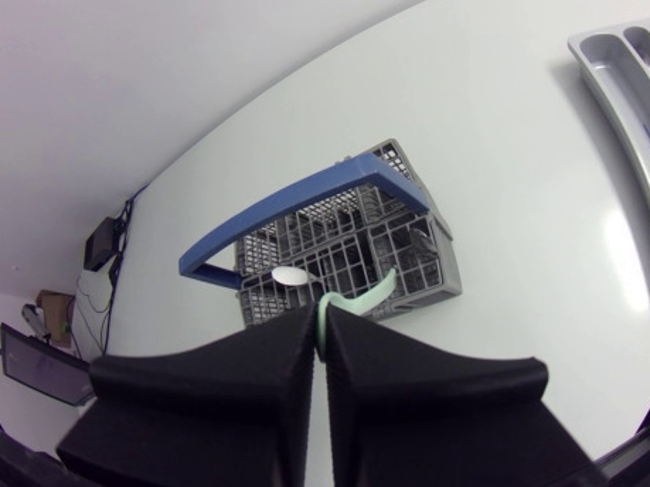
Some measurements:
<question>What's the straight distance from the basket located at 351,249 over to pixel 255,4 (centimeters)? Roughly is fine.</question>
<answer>about 46 centimeters</answer>
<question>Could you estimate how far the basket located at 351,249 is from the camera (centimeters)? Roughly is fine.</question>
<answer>about 29 centimeters</answer>
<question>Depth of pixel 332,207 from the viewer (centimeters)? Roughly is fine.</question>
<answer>about 32 centimeters</answer>
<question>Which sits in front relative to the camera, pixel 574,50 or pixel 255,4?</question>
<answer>pixel 574,50</answer>
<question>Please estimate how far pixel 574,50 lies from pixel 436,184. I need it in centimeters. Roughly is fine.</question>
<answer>about 26 centimeters</answer>
